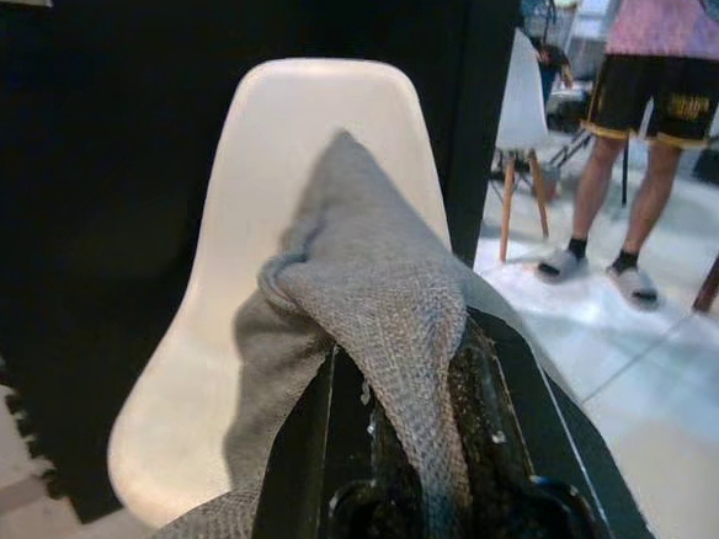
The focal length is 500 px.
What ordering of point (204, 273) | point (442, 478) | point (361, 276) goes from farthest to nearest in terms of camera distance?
point (204, 273) > point (361, 276) > point (442, 478)

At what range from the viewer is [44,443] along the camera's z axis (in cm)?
81.1

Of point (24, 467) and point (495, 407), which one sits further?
point (24, 467)

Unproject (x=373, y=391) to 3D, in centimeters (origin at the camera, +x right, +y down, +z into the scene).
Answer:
(0.2, 1.6, 6.6)

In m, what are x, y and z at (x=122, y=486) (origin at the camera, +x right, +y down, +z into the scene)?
(-0.254, 0.233, 0.534)

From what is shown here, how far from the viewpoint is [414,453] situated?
2.39 inches

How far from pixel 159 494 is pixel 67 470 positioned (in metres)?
0.470

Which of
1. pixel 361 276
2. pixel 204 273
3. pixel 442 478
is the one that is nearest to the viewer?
pixel 442 478

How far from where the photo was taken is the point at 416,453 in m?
0.061

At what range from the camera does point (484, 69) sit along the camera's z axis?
96.7cm

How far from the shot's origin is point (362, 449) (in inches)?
2.33

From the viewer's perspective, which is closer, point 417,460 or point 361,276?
point 417,460

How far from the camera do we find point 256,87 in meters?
0.703

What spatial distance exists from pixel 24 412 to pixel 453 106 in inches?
36.10

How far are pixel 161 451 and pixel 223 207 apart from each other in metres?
0.347

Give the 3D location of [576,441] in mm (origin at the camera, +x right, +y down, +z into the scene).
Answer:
(28, 22, 63)

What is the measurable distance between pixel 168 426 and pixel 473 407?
595mm

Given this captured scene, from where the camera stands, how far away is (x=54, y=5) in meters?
0.542

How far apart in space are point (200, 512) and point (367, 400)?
0.115 feet

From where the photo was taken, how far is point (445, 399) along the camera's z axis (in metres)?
0.066

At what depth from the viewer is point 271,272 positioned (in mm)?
131

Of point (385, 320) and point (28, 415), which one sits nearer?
point (385, 320)
